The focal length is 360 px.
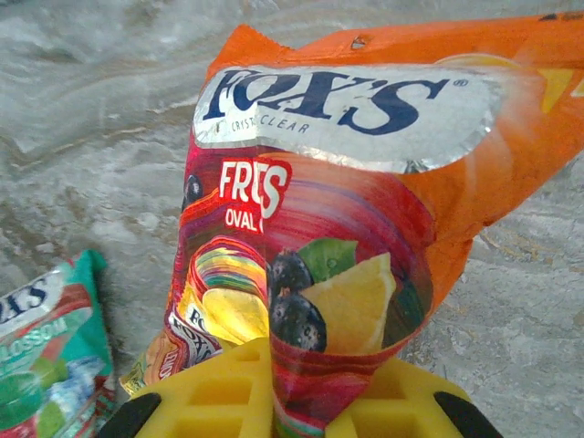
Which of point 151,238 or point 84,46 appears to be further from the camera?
point 84,46

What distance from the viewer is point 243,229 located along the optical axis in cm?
10.0

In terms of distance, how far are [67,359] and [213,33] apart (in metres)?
0.238

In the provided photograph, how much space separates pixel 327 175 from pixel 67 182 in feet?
0.909

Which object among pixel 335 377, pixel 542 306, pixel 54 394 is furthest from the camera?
pixel 54 394

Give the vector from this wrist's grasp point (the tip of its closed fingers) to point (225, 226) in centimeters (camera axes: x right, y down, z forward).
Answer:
(-2.1, -3.3, 1.2)

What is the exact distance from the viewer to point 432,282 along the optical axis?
0.208 ft

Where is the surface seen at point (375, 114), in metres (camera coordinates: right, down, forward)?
(0.016, -0.021, 0.070)

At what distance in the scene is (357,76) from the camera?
0.275 ft

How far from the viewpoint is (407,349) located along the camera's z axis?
0.199 metres

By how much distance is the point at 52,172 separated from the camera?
27.9cm

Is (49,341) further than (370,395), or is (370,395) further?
(49,341)

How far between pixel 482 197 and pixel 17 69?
1.251 feet

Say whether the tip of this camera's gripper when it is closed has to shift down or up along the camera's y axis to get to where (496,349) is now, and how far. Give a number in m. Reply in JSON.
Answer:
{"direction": "down", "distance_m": 0.033}

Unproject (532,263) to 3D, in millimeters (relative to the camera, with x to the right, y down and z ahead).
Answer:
(127, 23, 187)

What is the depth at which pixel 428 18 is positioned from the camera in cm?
21.5

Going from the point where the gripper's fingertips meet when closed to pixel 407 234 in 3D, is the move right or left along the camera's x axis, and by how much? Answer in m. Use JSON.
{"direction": "right", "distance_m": 0.018}

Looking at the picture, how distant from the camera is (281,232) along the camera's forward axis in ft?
0.212

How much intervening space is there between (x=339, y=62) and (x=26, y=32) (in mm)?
339

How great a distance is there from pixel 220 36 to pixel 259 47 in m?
0.145

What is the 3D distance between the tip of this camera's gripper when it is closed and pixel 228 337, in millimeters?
24

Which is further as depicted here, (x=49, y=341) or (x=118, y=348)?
(x=118, y=348)

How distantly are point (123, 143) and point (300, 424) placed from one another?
259 millimetres

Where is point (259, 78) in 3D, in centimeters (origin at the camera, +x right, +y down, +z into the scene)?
(-1.0, -4.1, 10.4)

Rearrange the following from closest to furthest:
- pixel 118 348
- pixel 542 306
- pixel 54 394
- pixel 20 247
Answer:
pixel 542 306
pixel 54 394
pixel 118 348
pixel 20 247

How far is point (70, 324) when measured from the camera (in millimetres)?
225

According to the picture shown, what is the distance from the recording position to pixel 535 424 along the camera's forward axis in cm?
17.9
